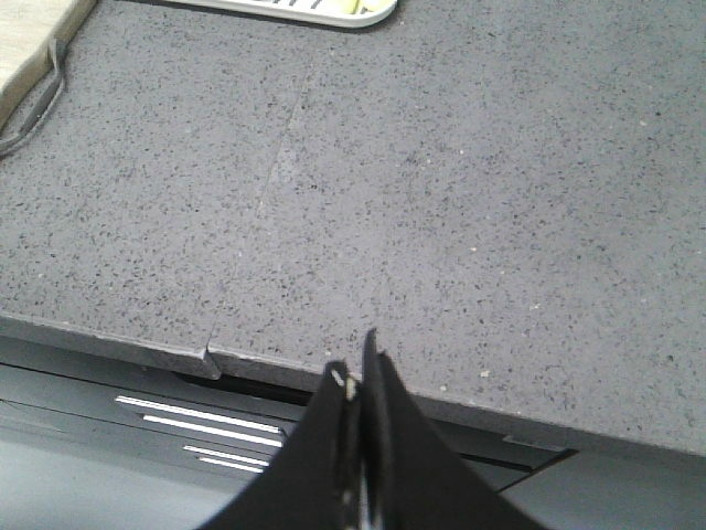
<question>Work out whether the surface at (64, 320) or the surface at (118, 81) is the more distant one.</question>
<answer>The surface at (118, 81) sits farther back.</answer>
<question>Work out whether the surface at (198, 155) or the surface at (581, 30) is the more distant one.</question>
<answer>The surface at (581, 30) sits farther back.</answer>
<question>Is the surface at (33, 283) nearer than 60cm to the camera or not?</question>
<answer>yep</answer>
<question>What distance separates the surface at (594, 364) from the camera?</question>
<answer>27.4cm, roughly.</answer>
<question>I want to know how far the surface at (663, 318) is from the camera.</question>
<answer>That's 28.6cm.</answer>
